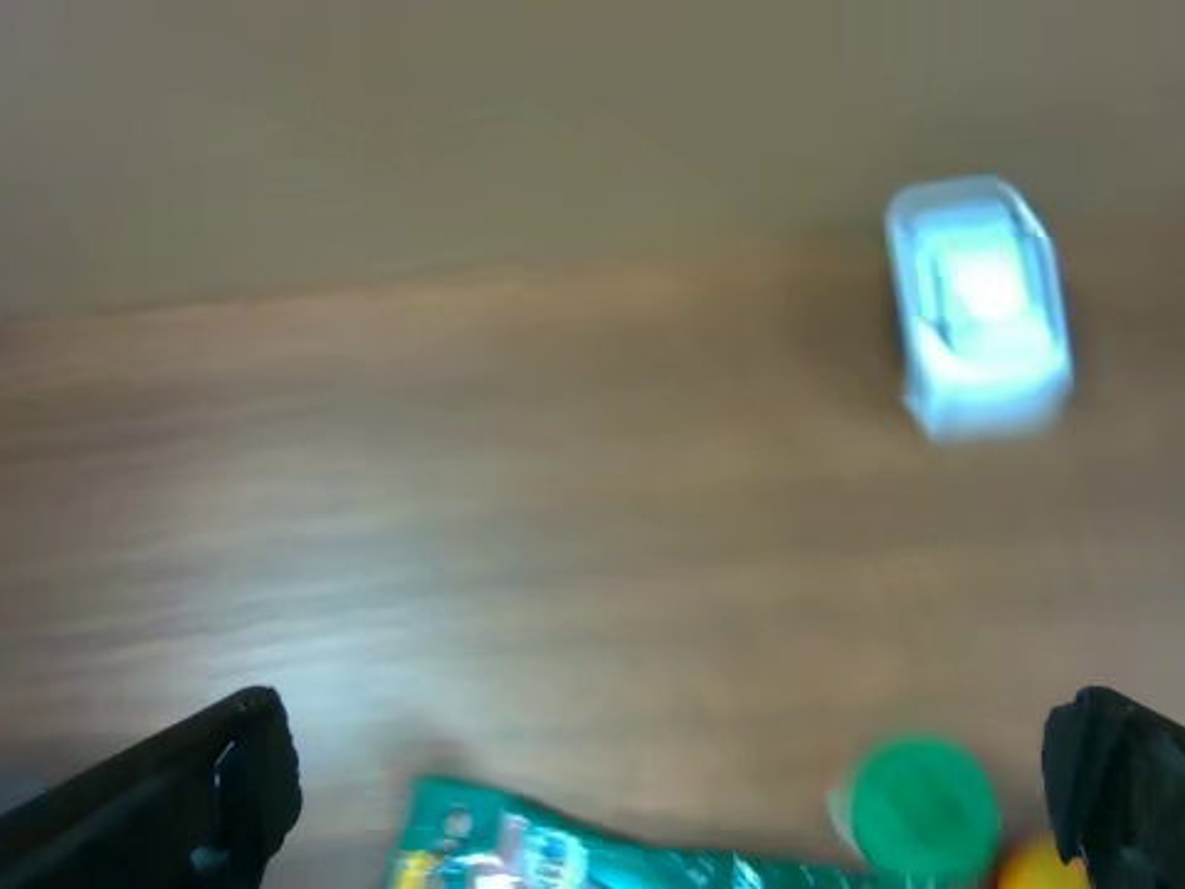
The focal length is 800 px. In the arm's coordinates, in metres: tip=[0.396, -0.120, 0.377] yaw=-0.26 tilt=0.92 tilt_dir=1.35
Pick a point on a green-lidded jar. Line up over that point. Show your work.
Green-lidded jar: pixel (914, 811)
Spot straight below the gripper: (714, 819)
Error right in the picture ≈ 0.092 m
Error up in the picture ≈ 0.002 m
Picture right, in the arm's axes = (cos(yaw), sin(yaw)) = (cos(-0.26), sin(-0.26)) = (0.966, -0.257)
Picture up, in the arm's axes = (-sin(yaw), cos(yaw)) = (0.257, 0.966)
Move = error right × picture right + error up × picture up = 0.092 × (0.966, -0.257) + 0.002 × (0.257, 0.966) = (0.089, -0.022) m
New position = tip + move = (0.396, -0.120) + (0.089, -0.022) = (0.485, -0.142) m
Length of the move = √(0.089² + (-0.022)²) = 0.092 m
Lined up before moving (within 0.02 m)? 0.092 ≥ 0.02, so no
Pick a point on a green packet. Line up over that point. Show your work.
Green packet: pixel (487, 840)
Spot straight below the gripper: (714, 819)
Error right in the picture ≈ -0.122 m
Error up in the picture ≈ -0.012 m
Picture right, in the arm's axes = (cos(yaw), sin(yaw)) = (cos(-0.26), sin(-0.26)) = (0.966, -0.257)
Picture up, in the arm's axes = (-sin(yaw), cos(yaw)) = (0.257, 0.966)
Move = error right × picture right + error up × picture up = -0.122 × (0.966, -0.257) + (-0.012) × (0.257, 0.966) = (-0.121, 0.020) m
New position = tip + move = (0.396, -0.120) + (-0.121, 0.020) = (0.275, -0.100) m
Length of the move = √((-0.121)² + 0.020²) = 0.123 m
Lined up before moving (within 0.02 m)? 0.123 ≥ 0.02, so no
